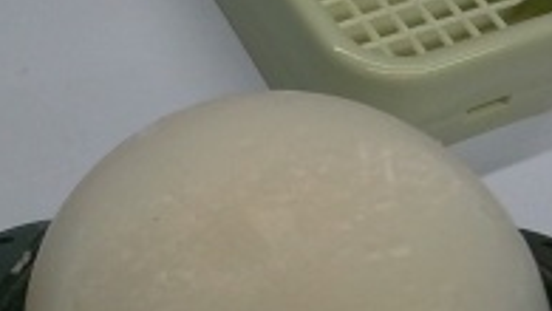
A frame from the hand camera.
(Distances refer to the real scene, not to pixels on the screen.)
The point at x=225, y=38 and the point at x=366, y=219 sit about 12.9 centimeters from each other.
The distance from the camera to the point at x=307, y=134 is 7.7 centimeters.
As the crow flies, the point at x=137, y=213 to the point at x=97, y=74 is 11.6 centimeters.
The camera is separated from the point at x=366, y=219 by 7.1 centimeters.
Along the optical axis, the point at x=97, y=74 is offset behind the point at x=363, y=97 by 2.9 centimeters.
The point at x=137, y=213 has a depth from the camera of 7.0 centimeters.
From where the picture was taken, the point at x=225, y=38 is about 19.0 centimeters away.
